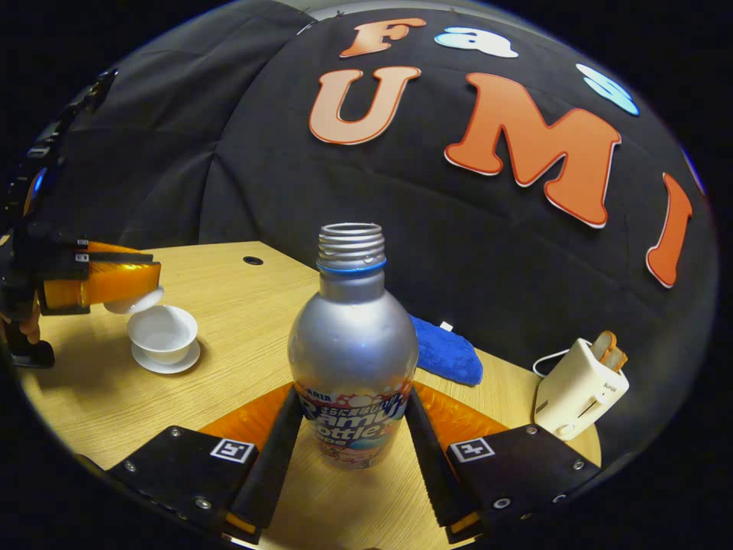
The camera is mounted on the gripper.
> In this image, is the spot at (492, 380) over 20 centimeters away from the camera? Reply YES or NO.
YES
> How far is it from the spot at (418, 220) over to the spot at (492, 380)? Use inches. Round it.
~13 inches
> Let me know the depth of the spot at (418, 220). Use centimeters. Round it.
~41 centimeters
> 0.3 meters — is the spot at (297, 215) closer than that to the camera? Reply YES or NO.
NO
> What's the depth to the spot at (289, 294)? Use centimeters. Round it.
~44 centimeters
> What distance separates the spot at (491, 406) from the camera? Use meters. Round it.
~0.27 meters
